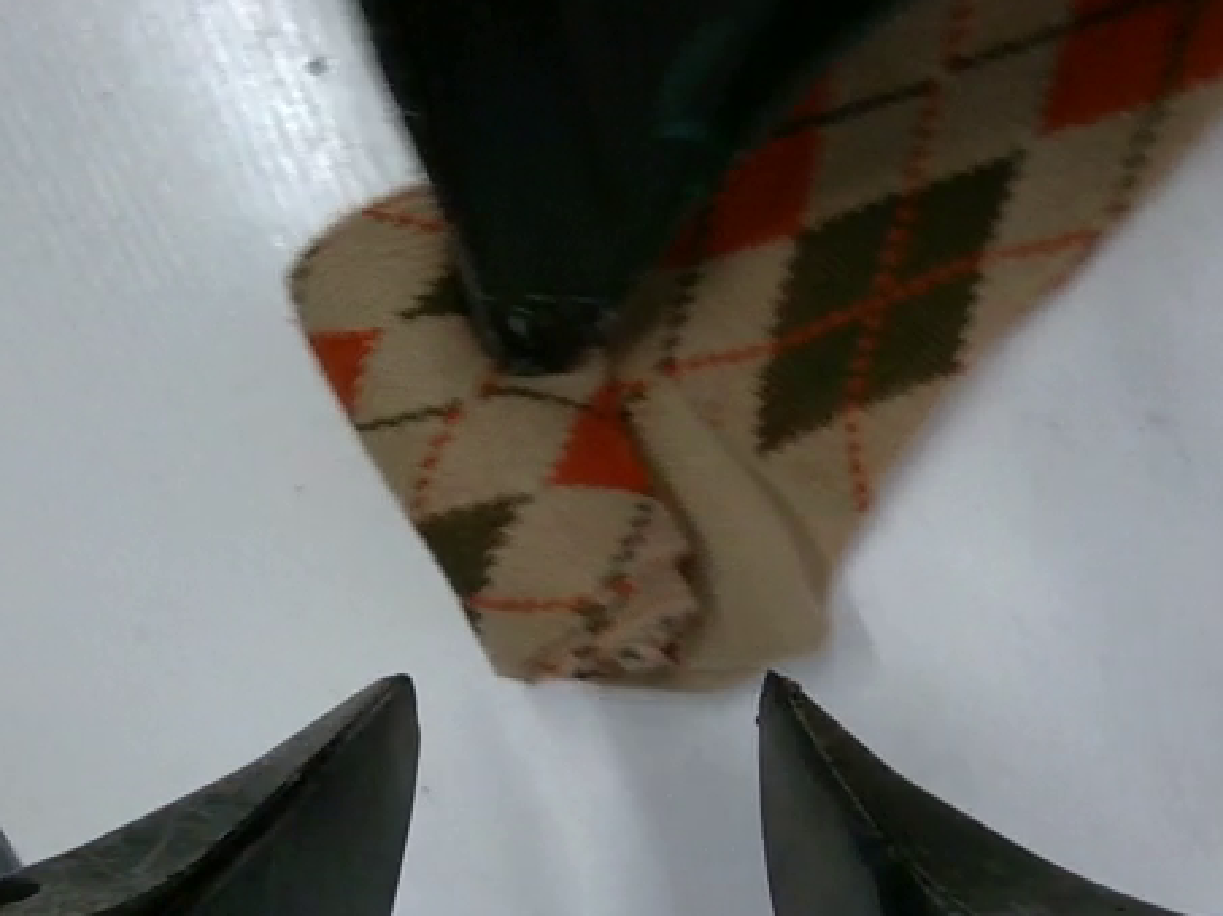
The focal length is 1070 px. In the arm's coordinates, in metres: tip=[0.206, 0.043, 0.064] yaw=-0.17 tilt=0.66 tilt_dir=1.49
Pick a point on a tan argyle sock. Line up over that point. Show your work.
Tan argyle sock: at (638, 514)
Spot straight below the gripper: (603, 649)
Gap right in the image ≈ 0.005 m
Gap up in the image ≈ 0.022 m
Image right, in the arm's axes = (cos(yaw), sin(yaw)) = (cos(-0.17), sin(-0.17)) = (0.986, -0.169)
Image up, in the arm's axes = (-sin(yaw), cos(yaw)) = (0.169, 0.986)
Move = gap right · image right + gap up · image up = 0.005 · (0.986, -0.169) + 0.022 · (0.169, 0.986) = (0.009, 0.021) m
New position = tip + move = (0.206, 0.043) + (0.009, 0.021) = (0.215, 0.064) m
Length of the move = √(0.009² + 0.021²) = 0.023 m
Lined up already (within 0.02 m)? 0.023 ≥ 0.02, so no
